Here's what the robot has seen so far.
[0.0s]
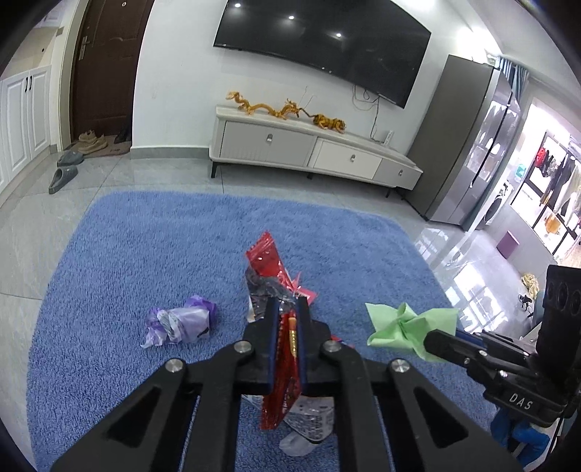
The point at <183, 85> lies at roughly 101.5 centimetres from the camera.
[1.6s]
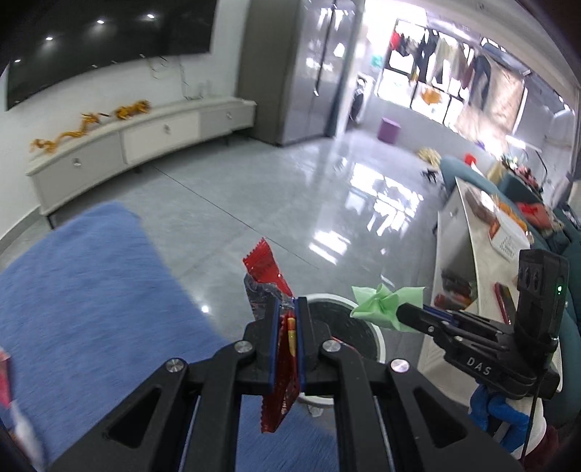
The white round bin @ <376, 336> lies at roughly 43.9 centimetres from the camera.
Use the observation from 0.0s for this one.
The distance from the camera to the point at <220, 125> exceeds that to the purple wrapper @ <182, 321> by 90.6 centimetres.
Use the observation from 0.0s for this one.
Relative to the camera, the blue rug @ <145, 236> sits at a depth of 24.1 centimetres.
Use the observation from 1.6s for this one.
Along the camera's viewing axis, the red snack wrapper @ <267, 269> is 13.9 centimetres out.
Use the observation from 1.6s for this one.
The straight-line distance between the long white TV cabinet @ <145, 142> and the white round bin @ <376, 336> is 152.5 centimetres.
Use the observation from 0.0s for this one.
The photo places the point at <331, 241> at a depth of 33.1 centimetres.
